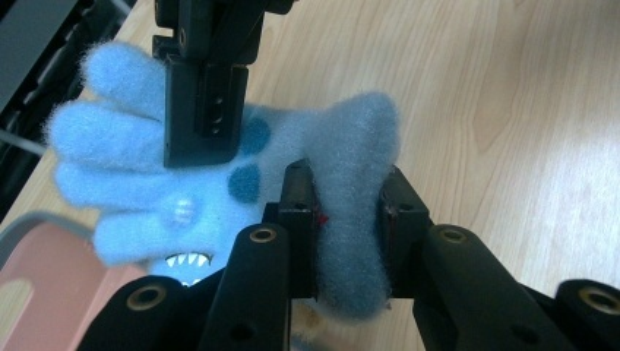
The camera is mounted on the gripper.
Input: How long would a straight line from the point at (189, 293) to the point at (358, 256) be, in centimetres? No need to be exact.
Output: Approx. 4 cm
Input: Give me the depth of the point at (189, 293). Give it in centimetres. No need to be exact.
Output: Approx. 6 cm
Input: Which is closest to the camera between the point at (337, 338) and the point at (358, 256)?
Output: The point at (358, 256)
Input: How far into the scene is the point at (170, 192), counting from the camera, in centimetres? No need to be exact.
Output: Approx. 12 cm
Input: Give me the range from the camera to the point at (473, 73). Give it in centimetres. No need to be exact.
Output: Approx. 24 cm
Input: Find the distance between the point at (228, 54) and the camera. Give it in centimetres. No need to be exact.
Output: Approx. 9 cm
